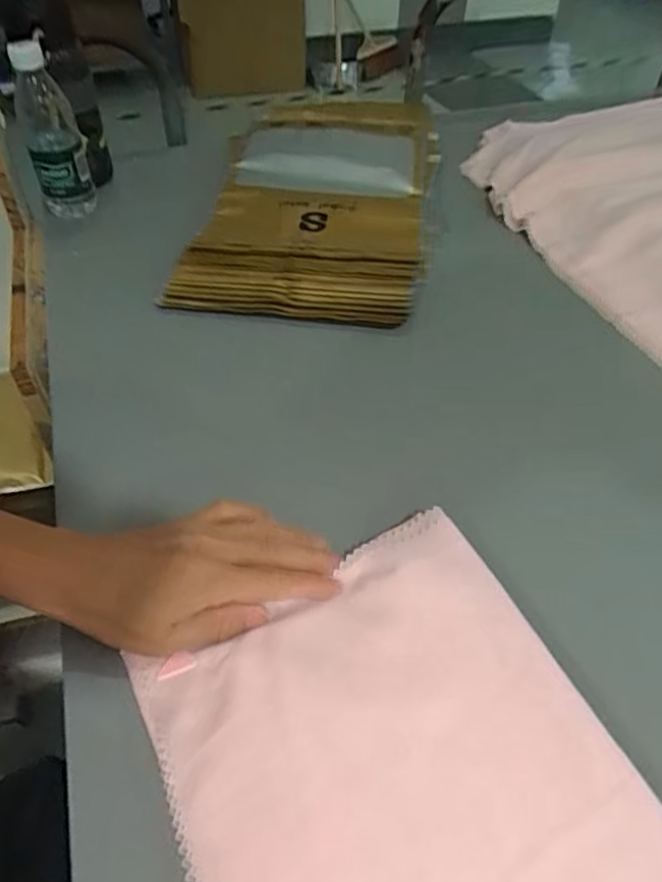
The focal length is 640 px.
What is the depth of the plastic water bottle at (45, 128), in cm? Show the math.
Edges: (23, 40), (79, 217)
True span ≈ 20.7 cm
Apparent span = √((79 - 23)² + (217 - 40)²) = 186 px
Depth = focal length · true span / apparent span = 640 · 20.7 / 186 = 71.2 cm
